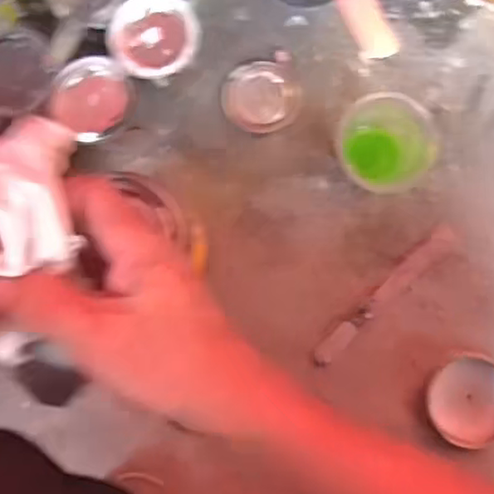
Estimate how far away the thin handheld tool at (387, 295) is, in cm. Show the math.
Opposite edges: (313, 361), (452, 232)
Actual span parallel to the image plane ≈ 17.0 cm
Span in the image = √((452 - 313)² + (361 - 232)²) = 190 px
Focal length ≈ 660 px
Distance from the camera = focal length × actual span / span in the image = 660 × 17.0 / 190 = 59.1 cm
